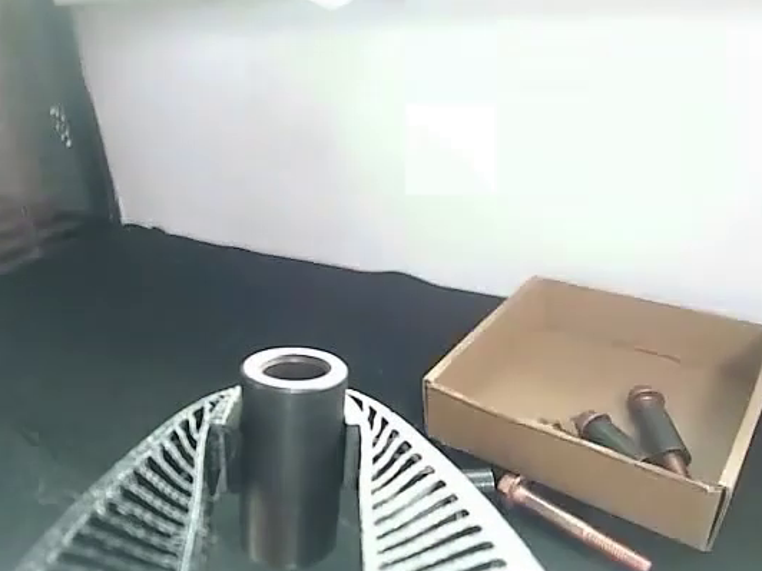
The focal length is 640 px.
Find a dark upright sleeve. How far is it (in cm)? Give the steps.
Position in the image: (294, 458)
Opposite edges: (290, 568), (295, 348)
Size in the image = √((295 − 290)² + (568 − 348)²) = 220 px
Real size ≈ 4.3 cm
Distance = focal length × real size / size in the image = 640 × 4.3 / 220 = 12.5 cm
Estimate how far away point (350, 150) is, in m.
0.543
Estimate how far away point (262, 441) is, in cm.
11.8
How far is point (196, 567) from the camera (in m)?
0.087
